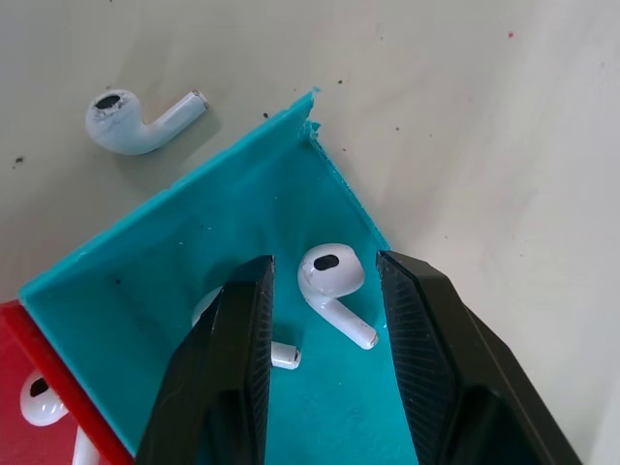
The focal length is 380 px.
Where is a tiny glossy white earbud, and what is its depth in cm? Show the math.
Position in the image: (331, 281)
Edge pixels: (324, 244), (343, 334)
Size in the image = √((343 - 324)² + (334 - 244)²) = 92 px
True size ≈ 3.2 cm
Depth = focal length · true size / size in the image = 380 · 3.2 / 92 = 13.2 cm
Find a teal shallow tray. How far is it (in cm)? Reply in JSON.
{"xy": [146, 292], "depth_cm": 12.3}
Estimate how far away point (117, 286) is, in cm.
11.8
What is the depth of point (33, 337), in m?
0.095
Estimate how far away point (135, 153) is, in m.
0.140
